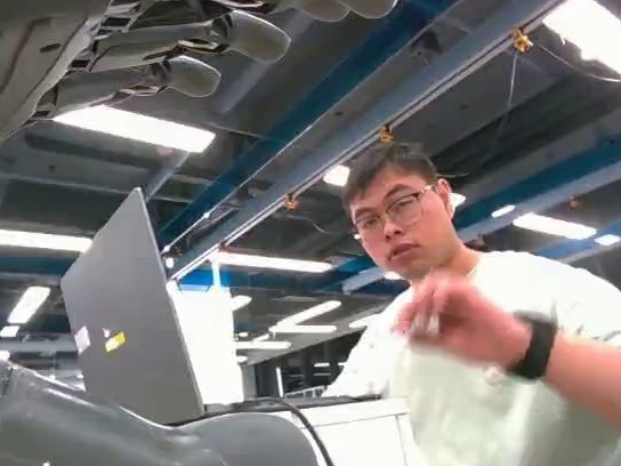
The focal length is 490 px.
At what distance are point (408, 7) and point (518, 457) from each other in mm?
2118

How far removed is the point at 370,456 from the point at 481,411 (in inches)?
11.33

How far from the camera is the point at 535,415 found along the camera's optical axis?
2.120ft

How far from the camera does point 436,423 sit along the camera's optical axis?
725mm

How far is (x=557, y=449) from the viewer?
2.096ft

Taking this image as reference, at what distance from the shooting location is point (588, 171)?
134.61 inches

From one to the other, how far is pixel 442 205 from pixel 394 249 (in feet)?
0.342

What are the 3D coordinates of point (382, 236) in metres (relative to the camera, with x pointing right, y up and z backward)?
(0.113, -0.006, -0.782)

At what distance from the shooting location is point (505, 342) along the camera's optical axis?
1.696 feet

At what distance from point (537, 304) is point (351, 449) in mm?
371

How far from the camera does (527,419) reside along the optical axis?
65.0 cm

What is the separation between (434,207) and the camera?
77.7 cm

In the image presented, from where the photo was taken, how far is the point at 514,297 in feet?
2.344

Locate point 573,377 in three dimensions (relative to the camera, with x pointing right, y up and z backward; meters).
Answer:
(0.269, -0.148, -0.516)

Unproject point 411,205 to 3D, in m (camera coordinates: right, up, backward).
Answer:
(0.154, 0.043, -0.765)

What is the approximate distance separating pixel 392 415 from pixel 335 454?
8.2cm

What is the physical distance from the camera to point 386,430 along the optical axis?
1.599 feet
